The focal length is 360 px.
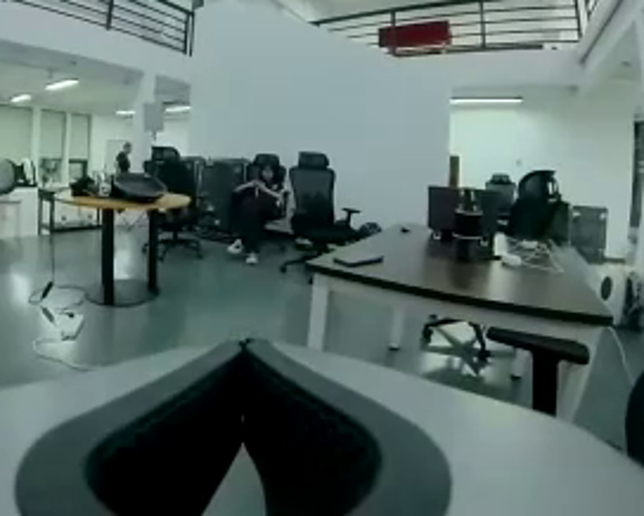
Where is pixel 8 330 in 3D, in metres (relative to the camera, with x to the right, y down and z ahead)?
(-1.746, 0.522, 1.615)

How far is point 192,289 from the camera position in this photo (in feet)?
8.94

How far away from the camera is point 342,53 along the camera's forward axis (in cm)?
384.5

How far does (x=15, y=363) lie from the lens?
1.38 metres

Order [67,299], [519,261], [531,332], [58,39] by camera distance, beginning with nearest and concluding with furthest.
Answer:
1. [531,332]
2. [519,261]
3. [67,299]
4. [58,39]

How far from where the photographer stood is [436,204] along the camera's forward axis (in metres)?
1.56

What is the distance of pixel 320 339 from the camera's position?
1119 mm

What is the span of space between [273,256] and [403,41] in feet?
13.15

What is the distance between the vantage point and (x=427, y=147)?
12.507ft

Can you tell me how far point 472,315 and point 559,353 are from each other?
0.22m

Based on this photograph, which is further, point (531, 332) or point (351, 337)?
point (351, 337)

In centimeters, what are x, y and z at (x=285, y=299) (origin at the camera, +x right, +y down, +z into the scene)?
(-27.3, 31.9, 277.1)

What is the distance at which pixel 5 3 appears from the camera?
2294 mm

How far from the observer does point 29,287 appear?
2224 mm

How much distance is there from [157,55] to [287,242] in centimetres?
332.4

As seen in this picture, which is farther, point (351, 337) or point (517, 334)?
point (351, 337)

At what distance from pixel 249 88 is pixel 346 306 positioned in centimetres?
329.3

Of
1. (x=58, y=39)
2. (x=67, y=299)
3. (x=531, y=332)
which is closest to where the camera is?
(x=531, y=332)

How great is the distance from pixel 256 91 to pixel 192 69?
134.4cm

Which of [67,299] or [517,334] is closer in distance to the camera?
[517,334]

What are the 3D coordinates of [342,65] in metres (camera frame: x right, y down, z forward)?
(0.309, -2.262, 3.884)

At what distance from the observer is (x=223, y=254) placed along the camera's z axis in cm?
380.7

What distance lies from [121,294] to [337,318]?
1534 mm
